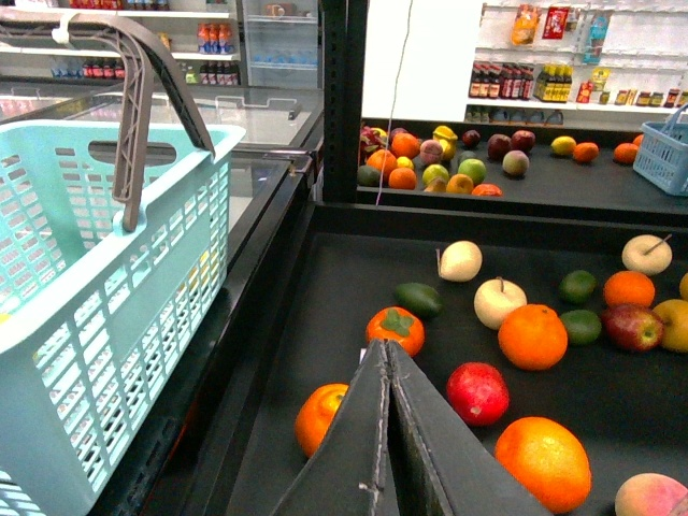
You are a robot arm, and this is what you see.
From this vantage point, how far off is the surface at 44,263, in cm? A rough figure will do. 51 cm.
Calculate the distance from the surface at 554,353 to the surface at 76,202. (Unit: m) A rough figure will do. 0.67 m.
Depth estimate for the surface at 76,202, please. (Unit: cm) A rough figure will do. 53 cm.
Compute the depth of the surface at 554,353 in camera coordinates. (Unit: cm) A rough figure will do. 61 cm.
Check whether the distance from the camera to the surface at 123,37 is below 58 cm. Yes.
